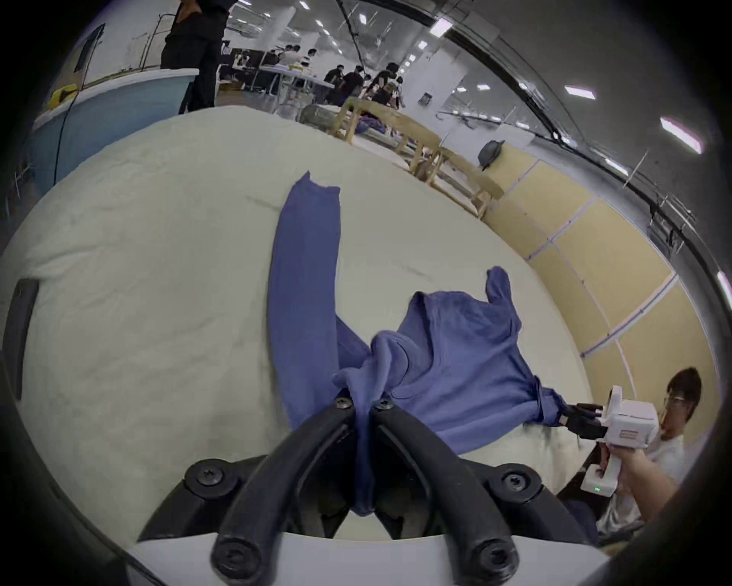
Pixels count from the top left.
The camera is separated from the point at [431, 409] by 189 millimeters.
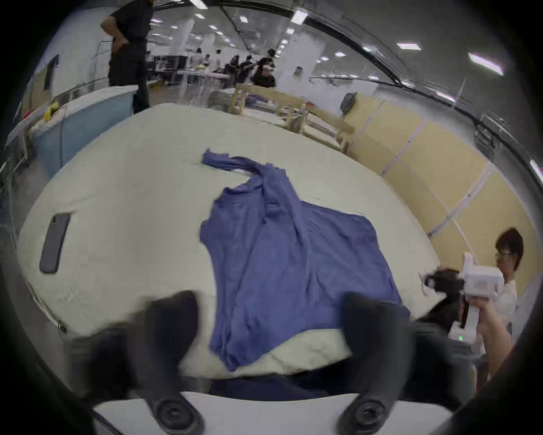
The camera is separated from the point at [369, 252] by 435 millimeters.
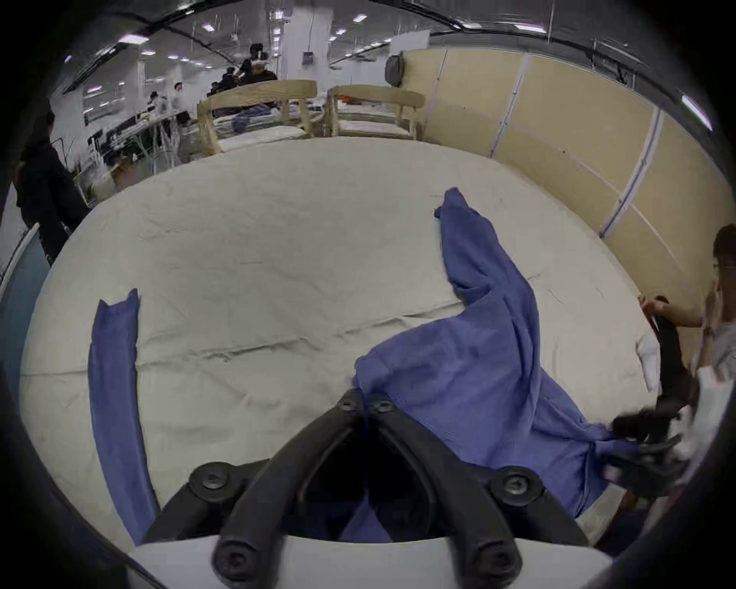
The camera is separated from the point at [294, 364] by 167 millimeters.
